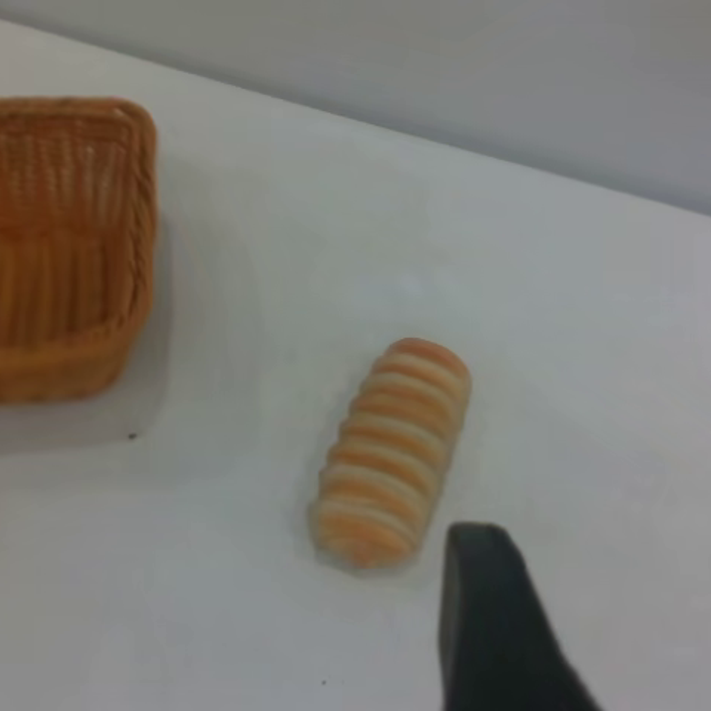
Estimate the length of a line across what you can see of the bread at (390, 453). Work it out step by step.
Actual size ≈ 6.1 cm
Edges: (339, 433), (444, 474)
Size in pixels = √((444 - 339)² + (474 - 433)²) = 113 px
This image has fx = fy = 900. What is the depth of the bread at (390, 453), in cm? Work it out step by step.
Distance = focal length × actual size / size in pixels = 900 × 6.1 / 113 = 48.6 cm
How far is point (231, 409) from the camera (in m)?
0.548
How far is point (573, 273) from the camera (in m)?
0.622
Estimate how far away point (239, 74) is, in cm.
74.9
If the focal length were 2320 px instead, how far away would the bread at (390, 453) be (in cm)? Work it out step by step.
Distance = focal length × actual size / size in pixels = 2320 × 6.1 / 113 = 125.2 cm
